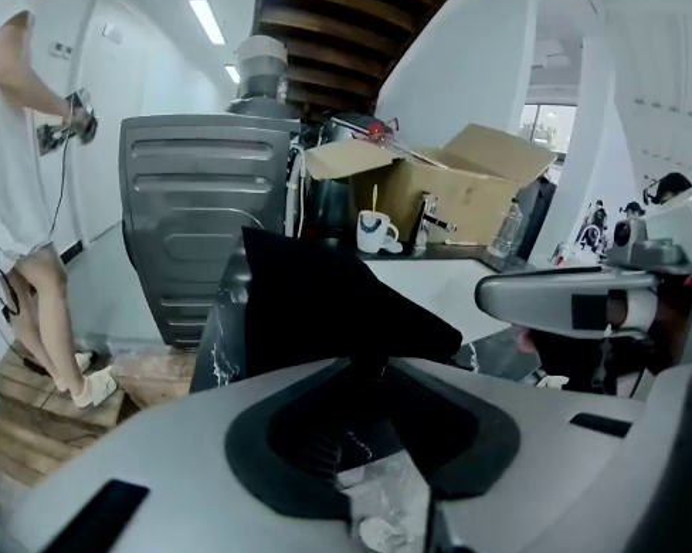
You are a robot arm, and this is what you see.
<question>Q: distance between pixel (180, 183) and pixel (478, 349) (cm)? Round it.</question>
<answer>78</answer>
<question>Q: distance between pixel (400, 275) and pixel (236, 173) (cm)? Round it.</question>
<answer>52</answer>
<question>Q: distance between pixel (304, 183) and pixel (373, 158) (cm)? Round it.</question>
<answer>25</answer>
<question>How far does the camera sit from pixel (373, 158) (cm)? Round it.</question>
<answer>53</answer>
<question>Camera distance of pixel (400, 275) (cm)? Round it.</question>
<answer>48</answer>
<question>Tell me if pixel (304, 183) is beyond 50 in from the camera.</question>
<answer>No</answer>
